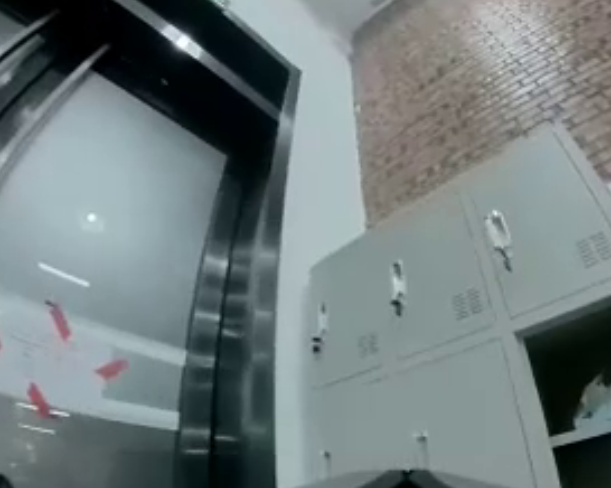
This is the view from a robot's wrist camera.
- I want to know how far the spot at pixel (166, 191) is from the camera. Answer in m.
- 1.310m.
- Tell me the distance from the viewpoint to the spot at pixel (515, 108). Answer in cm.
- 132.9cm.
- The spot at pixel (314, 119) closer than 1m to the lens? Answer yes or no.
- No.
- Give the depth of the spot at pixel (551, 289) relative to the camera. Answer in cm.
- 52.7cm.
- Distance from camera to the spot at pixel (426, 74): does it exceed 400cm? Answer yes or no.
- No.
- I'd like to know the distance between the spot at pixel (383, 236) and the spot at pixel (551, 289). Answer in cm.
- 52.6cm.
